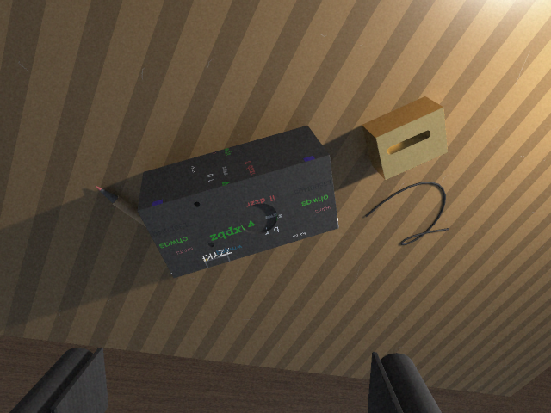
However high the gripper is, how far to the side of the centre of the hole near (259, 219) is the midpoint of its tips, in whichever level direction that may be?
15 cm
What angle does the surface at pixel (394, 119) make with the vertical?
0 degrees
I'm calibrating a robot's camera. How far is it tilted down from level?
53 degrees
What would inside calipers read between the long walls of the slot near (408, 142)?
1 cm
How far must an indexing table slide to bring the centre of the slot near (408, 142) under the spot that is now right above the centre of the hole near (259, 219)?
19 cm
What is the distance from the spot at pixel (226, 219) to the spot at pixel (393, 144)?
21 cm
